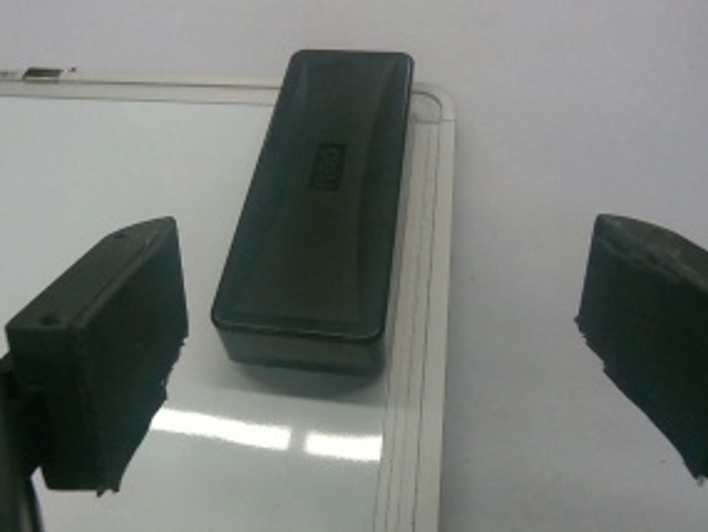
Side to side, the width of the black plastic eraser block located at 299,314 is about 5 cm.
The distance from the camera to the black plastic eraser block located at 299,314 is 15 cm.
